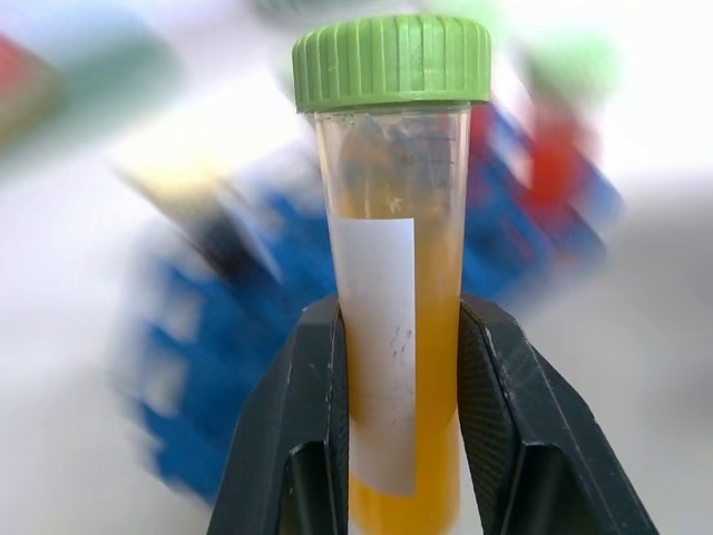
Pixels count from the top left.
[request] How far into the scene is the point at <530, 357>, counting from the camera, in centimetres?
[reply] 6.9 centimetres.
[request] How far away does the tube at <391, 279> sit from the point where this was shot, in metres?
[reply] 0.074 metres.
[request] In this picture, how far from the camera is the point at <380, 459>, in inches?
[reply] 3.4 inches.
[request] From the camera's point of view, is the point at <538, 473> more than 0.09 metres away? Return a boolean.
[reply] False
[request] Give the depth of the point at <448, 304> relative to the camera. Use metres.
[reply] 0.080 metres.
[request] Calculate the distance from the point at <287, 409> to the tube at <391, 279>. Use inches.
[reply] 1.0 inches.
